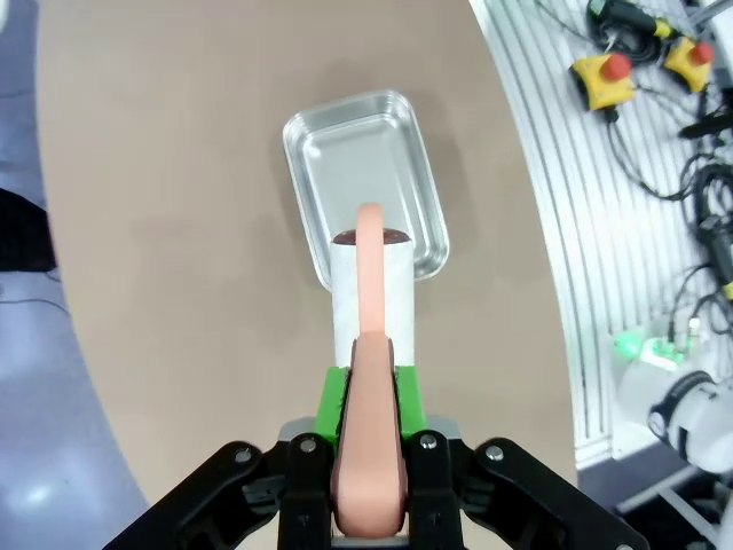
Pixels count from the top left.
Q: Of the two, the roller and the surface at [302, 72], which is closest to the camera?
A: The roller.
